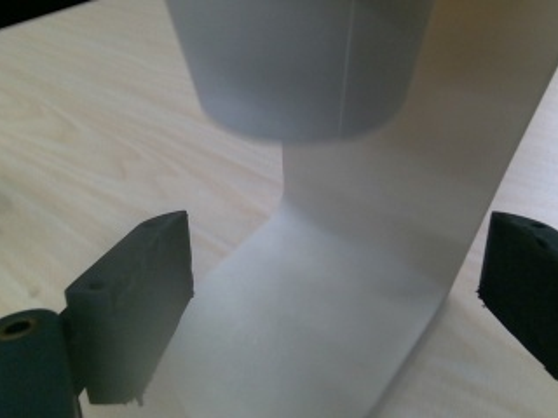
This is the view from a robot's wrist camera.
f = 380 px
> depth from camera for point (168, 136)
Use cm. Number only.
30.9
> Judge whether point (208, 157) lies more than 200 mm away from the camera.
Yes
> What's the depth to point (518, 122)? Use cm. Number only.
11.9
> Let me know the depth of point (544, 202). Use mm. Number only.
233
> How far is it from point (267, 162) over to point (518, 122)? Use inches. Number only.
7.0
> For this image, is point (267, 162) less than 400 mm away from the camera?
Yes
